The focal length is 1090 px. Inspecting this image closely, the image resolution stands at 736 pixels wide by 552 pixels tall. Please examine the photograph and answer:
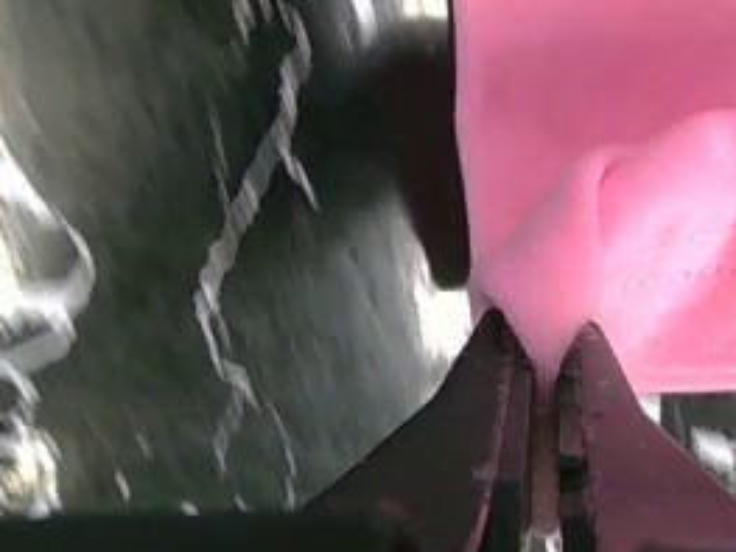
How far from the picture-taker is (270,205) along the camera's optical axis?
0.204m

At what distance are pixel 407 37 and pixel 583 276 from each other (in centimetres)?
7.4

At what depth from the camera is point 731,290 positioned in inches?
6.69

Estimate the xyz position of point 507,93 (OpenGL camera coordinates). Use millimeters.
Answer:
(26, 33, -198)

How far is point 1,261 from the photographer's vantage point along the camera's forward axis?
7.96 inches

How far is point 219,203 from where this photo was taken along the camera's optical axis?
0.665 feet

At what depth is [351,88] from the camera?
0.649 ft

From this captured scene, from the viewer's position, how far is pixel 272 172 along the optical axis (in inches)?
7.94

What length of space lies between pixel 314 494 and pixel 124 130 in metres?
0.122

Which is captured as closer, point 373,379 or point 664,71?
point 664,71

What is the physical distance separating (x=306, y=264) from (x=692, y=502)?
13.2 centimetres

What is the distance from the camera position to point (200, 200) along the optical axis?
0.202 meters

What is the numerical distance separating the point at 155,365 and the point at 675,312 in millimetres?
98

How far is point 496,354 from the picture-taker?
0.127m

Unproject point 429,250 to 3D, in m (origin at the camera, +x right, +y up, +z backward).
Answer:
(0.012, 0.005, -0.210)

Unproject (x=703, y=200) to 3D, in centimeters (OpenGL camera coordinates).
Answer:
(5.3, 1.2, -16.5)

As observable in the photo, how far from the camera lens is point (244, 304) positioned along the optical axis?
8.27 inches

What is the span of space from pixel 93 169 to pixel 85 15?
1.04 inches
